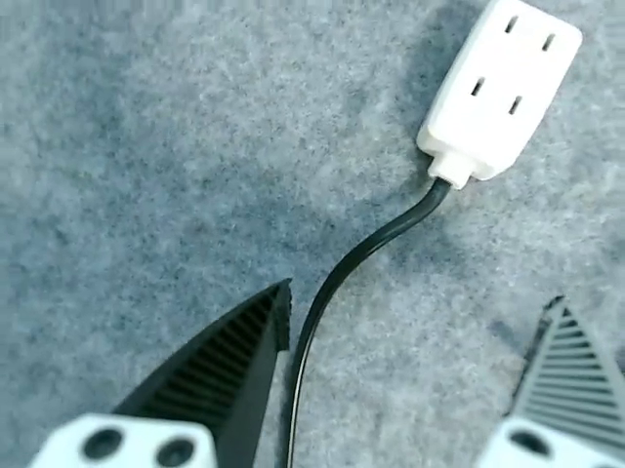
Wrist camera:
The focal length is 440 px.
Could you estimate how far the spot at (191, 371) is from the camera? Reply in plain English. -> The spot at (191, 371) has a depth from the camera of 3.7 in.
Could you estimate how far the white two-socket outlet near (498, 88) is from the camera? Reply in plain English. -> The white two-socket outlet near (498, 88) has a depth from the camera of 5.9 in.
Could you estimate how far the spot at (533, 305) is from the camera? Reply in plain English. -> The spot at (533, 305) has a depth from the camera of 5.9 in.
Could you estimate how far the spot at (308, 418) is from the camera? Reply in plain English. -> The spot at (308, 418) has a depth from the camera of 6.3 in.
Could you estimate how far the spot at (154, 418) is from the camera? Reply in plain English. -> The spot at (154, 418) has a depth from the camera of 3.2 in.
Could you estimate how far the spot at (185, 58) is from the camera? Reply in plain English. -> The spot at (185, 58) has a depth from the camera of 8.1 in.
